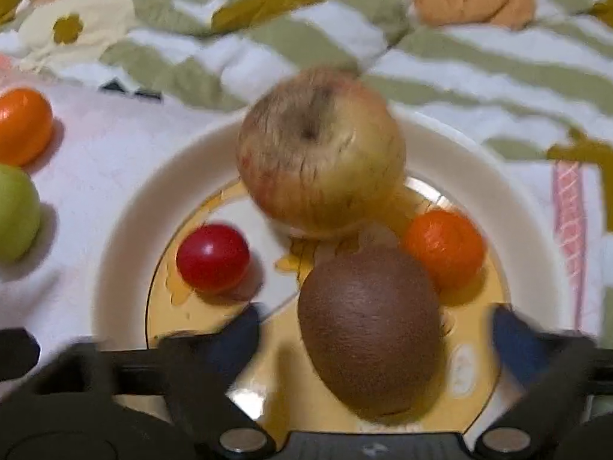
Input: If a robot asked for the item further right, in the camera's view, chose wrongly, which did it take, the small red fruit located at x=215, y=253 or the brown fruit located at x=368, y=310?
Output: the small red fruit
Input: Suppose the image is rotated so its right edge becomes the top edge. Would the brown fruit located at x=368, y=310 be above or below the small red fruit located at x=215, y=253?
Output: above
